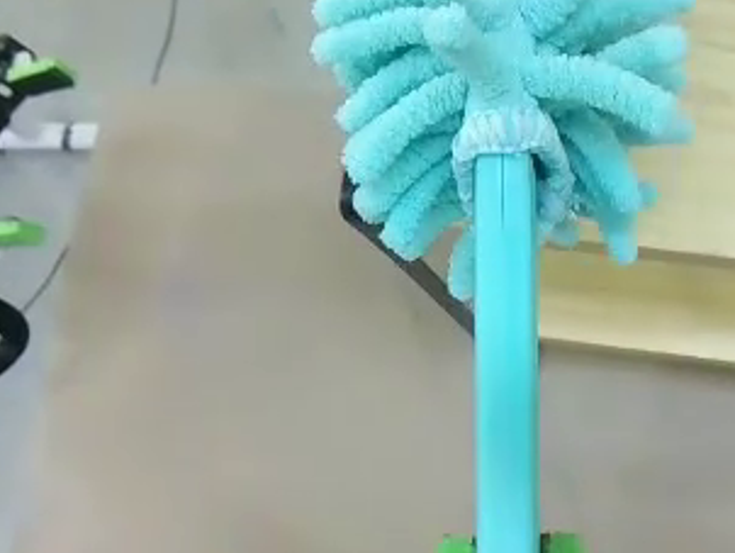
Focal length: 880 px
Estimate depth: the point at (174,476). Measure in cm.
approx. 64.9cm
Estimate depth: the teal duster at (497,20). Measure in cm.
approx. 12.9cm
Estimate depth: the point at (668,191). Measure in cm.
approx. 24.7cm
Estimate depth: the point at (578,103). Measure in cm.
approx. 13.2cm
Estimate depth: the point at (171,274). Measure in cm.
approx. 69.2cm
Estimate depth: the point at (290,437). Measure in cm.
approx. 62.8cm
